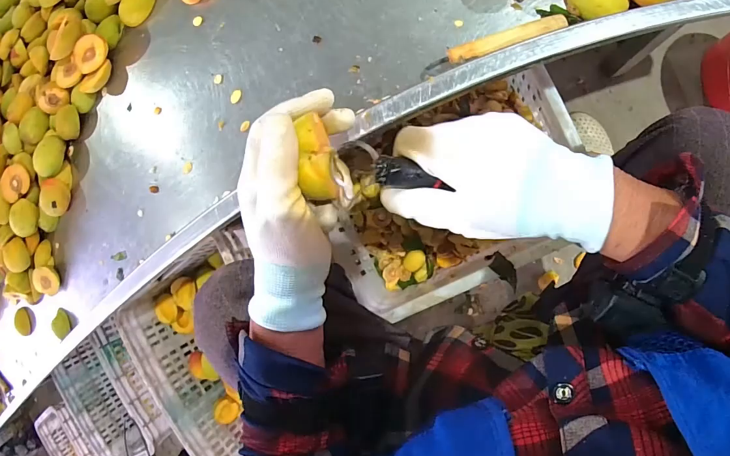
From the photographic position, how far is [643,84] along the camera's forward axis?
23.84 inches

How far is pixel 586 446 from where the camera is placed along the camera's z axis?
156mm

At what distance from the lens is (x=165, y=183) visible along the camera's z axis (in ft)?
1.521

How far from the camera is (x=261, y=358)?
0.888 feet

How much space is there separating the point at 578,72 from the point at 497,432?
69.3 cm

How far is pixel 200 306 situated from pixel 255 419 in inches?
4.77

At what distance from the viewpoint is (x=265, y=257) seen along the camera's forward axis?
255 millimetres

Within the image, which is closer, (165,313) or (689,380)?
(689,380)

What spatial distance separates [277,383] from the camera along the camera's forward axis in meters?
0.267

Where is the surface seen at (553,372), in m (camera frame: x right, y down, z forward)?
(0.120, 0.092, 0.225)

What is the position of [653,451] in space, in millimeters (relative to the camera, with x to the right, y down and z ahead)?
(138, 108, 135)

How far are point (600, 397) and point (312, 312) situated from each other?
205mm

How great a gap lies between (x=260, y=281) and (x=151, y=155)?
1.058 ft

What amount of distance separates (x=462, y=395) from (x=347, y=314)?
156 mm

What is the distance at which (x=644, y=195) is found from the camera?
0.201m

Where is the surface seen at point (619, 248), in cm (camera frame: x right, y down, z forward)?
(15.0, 0.8, 20.3)

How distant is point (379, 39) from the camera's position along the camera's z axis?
373mm

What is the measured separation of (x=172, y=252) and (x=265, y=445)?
232 millimetres

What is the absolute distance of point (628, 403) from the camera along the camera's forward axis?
0.584 ft
